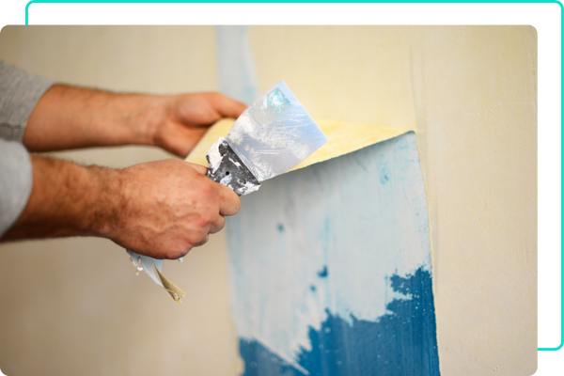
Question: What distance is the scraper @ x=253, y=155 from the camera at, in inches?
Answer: It's roughly 14.6 in from the lens.

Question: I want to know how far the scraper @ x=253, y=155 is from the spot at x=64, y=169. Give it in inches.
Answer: Looks like 6.6 in.

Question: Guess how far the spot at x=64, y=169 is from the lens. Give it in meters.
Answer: 0.316 m.

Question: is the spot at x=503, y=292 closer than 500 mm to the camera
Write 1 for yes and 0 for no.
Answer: 1

